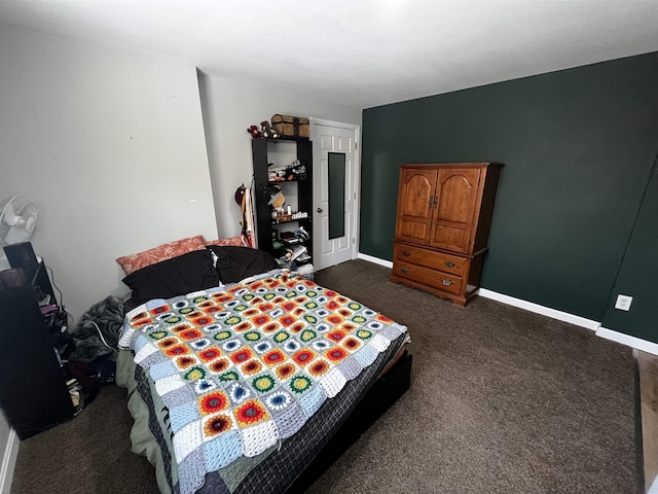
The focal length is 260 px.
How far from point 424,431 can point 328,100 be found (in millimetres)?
3568

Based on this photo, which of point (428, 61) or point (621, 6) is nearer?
point (621, 6)

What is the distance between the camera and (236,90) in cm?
267

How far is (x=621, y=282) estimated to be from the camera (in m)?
2.28

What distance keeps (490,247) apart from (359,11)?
8.82 feet

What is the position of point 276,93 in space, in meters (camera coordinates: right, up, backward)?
(-0.60, 1.73, -2.93)

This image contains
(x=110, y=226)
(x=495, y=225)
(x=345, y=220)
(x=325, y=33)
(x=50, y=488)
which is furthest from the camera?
(x=345, y=220)

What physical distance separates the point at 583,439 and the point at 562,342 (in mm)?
1076

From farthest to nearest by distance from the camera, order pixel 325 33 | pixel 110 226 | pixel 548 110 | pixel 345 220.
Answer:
pixel 345 220 > pixel 548 110 > pixel 110 226 > pixel 325 33

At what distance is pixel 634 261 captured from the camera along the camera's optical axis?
2.20m

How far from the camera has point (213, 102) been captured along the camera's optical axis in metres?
2.57

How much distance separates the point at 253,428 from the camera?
39.6 inches

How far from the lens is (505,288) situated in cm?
301

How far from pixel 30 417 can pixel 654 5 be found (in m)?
4.10

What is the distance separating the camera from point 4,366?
135 centimetres

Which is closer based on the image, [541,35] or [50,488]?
[50,488]

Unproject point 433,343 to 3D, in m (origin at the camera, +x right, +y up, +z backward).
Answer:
(0.93, -0.86, -2.33)

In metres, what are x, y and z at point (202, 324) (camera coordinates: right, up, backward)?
(-0.81, -0.50, -1.67)

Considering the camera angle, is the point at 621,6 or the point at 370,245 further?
the point at 370,245

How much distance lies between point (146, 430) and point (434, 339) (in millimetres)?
2172

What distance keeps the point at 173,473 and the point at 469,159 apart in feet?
11.8

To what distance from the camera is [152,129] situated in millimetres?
2152

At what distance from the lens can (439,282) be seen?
306 cm
